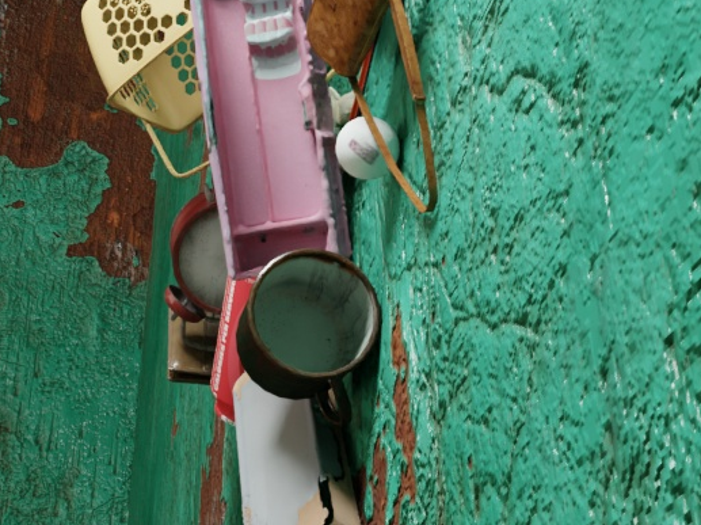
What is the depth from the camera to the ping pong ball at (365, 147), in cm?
78.7
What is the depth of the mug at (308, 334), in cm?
80.9
